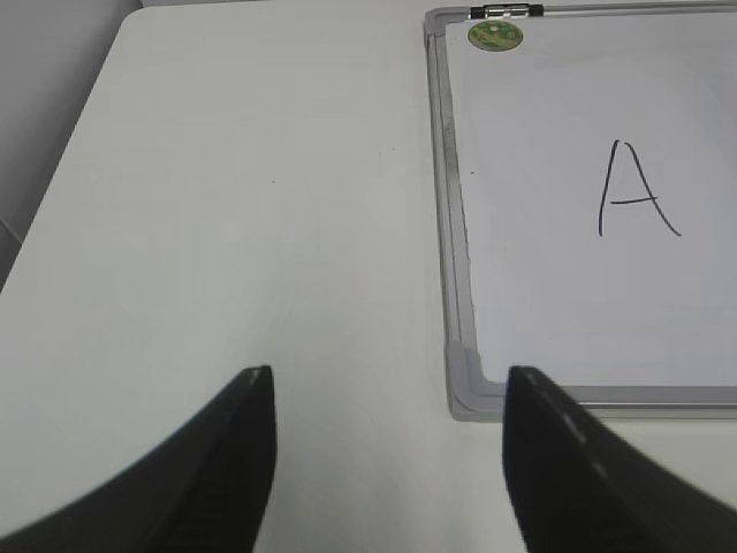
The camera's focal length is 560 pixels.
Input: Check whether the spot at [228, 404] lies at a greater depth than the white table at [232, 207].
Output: no
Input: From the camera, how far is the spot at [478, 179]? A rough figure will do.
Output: 48 cm
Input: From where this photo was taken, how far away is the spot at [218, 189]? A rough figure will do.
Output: 49 cm
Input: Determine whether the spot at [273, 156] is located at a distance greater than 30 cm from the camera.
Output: yes
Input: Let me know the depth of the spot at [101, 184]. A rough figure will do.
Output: 50 cm
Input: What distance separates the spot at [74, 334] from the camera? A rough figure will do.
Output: 41 cm
